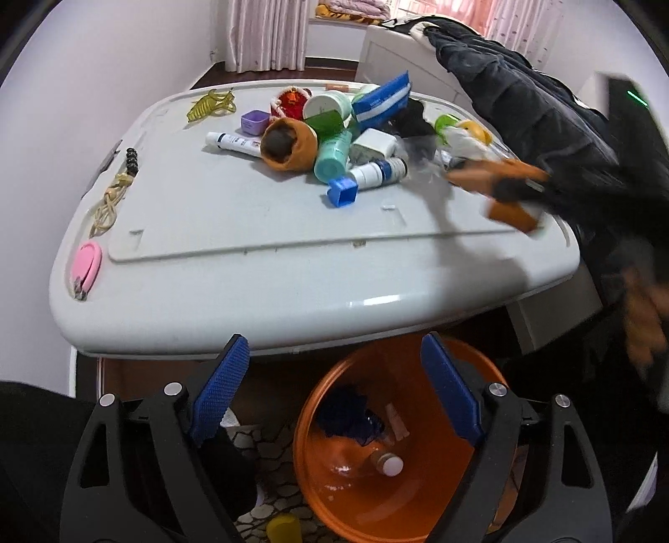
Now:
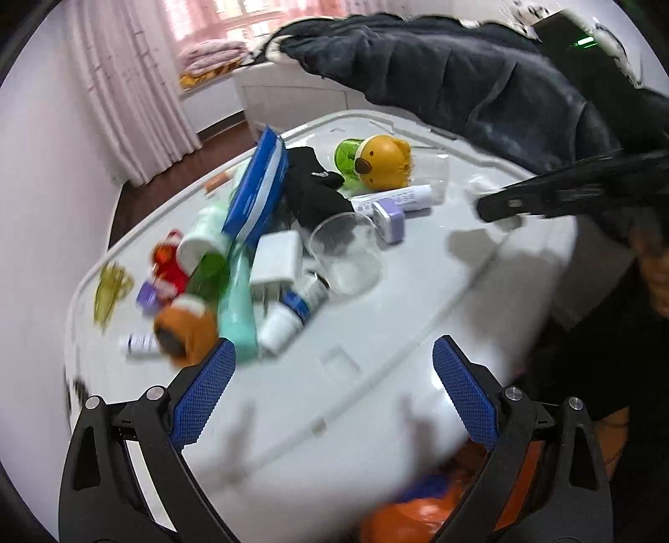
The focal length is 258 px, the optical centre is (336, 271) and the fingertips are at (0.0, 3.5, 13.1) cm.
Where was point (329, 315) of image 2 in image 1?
[398, 190]
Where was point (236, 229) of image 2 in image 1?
[359, 110]
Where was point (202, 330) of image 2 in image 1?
[310, 144]
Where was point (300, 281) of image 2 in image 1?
[391, 159]
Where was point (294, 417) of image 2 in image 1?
[345, 229]
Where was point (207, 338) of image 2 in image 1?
[309, 152]
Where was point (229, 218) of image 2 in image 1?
[360, 101]
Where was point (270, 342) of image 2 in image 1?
[357, 176]
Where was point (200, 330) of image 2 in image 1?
[310, 142]
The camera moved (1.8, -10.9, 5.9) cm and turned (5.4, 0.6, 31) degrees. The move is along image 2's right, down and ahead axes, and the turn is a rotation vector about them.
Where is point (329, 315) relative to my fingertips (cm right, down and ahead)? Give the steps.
Match in image 1: (398, 190)
Lens distortion: small
Corrected for the turn = (398, 190) rotated by (-5.4, -0.6, -31) degrees = (351, 196)
Disparity in y = 196 − 315 = -119 px
Pixels from centre = 196 − 271 = -75 px
Depth = (focal length × move down − pixels from centre × move ahead) / disparity = (258 × (-10.9) − (-75) × 5.9) / (-119) = (-2812.2 − (-442.5)) / (-119) = -2369.7 / (-119) = 19.9 cm
Right of the camera = (x − centre x) × depth / focal length = (329 − 336) × 19.9 / 258 = -0.5 cm
Down from the camera = (y − centre y) × depth / focal length = (315 − 271) × 19.9 / 258 = 3.4 cm
Offset = (right, down, depth) − fingertips = (-0.5, 3.4, 19.9) − (0.0, 3.5, 13.1) = (-0.5, -0.1, 6.8) cm
Between the fingers? no
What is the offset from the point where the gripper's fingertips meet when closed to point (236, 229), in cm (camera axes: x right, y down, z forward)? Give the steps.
Match in image 1: (359, 110)
Lens distortion: too large to triangulate
Estimated depth ≈ 20.1 cm
Right of the camera ≈ -8.3 cm
Down from the camera ≈ -3.5 cm
Offset = (right, down, depth) − fingertips = (-8.3, -3.5, 20.1) − (0.0, 3.5, 13.1) = (-8.3, -7.0, 7.0) cm
Between the fingers? no
